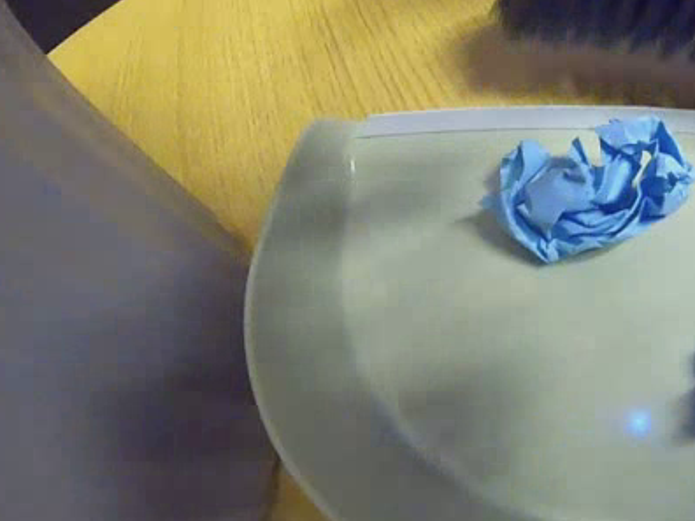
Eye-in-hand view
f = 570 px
So which is further, the surface at 522,249 or the surface at 606,479?
surface at 522,249
The surface at 383,306 closer than 5 inches to the lens? Write 1 for yes and 0 for no.
0
So is the grey dustpan at pixel 511,330 further from the camera than 3 inches, would you say? Write 1 for yes and 0 for no.
1
Find out if the surface at 576,355 is farther than 4 inches from the camera
Write 1 for yes and 0 for no.
1
How far from the camera would you say the surface at 408,300 is? [inches] Round it.
7
Give me the range from the camera to the surface at 308,420. [inches] Round it.
6
How far is the surface at 574,460 from me, looking through this camera? [inches] Round it.
5
How far apart, point to point, are the surface at 408,300 and the surface at 606,479? [inches] Round it.
3
